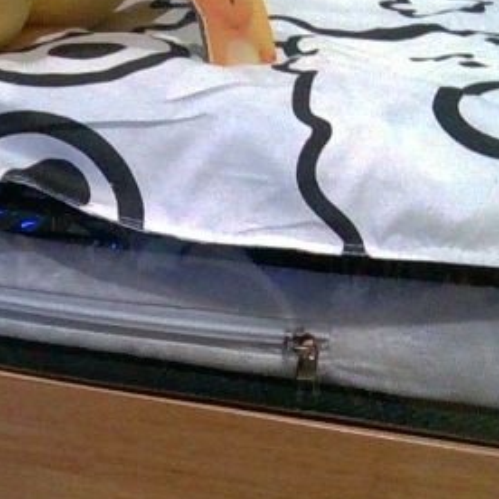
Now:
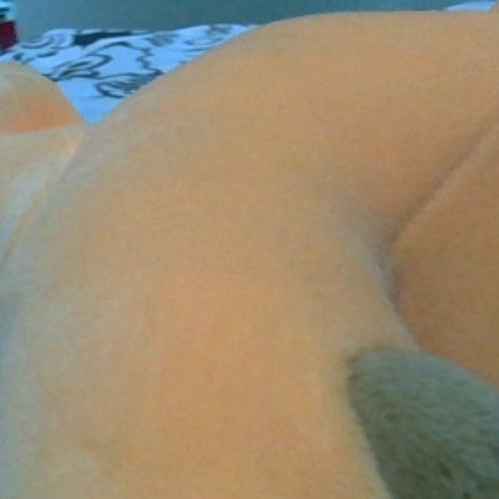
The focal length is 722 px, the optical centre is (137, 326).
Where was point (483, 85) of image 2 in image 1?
out of view
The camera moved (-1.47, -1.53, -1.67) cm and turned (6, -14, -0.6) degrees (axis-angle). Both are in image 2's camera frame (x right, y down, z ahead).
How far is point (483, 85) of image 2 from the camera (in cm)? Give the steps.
Match in image 1: out of view, so can't triangulate
Estimated depth ≈ 10.7 cm
